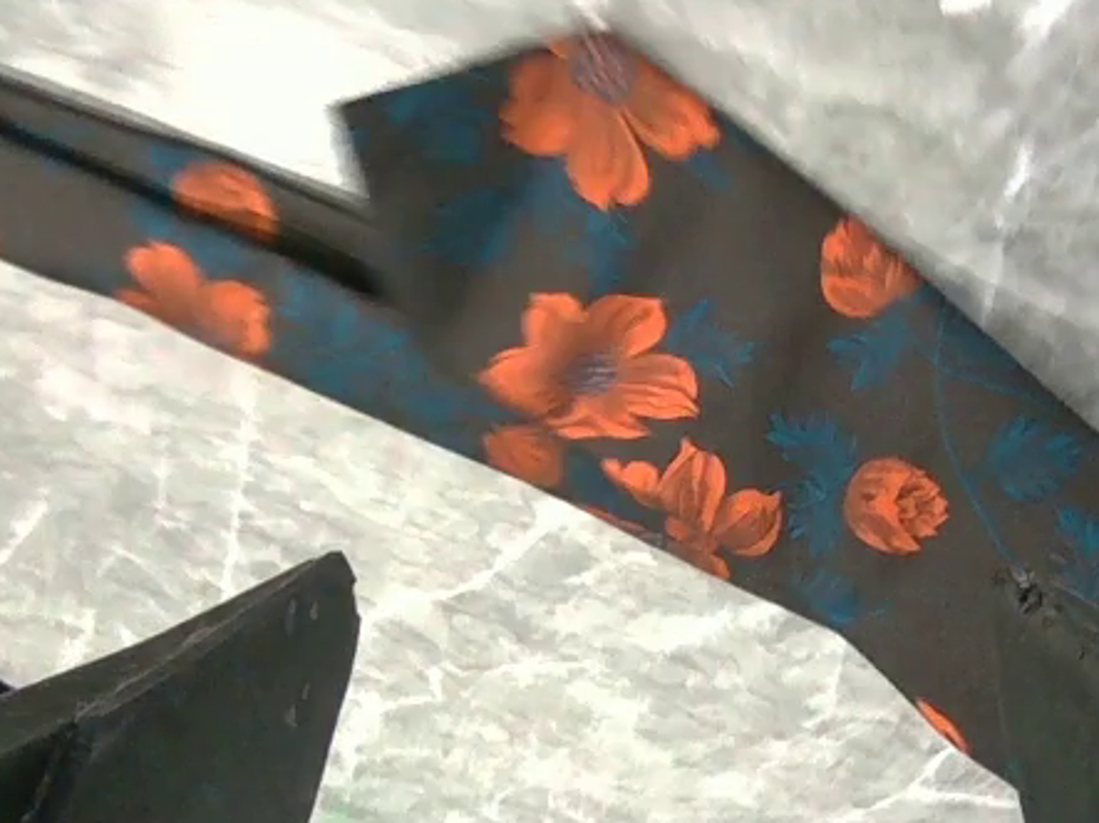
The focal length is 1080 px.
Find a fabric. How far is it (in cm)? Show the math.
Pixel: (611, 311)
Edges: (385, 419), (570, 38)
Span in pixels = √((570 − 385)² + (419 − 38)²) = 424 px
Real span ≈ 9.9 cm
Depth = focal length × real span / span in pixels = 1080 × 9.9 / 424 = 25.2 cm
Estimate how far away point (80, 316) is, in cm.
28.1
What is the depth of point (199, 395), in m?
0.285
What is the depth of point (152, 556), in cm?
31.7
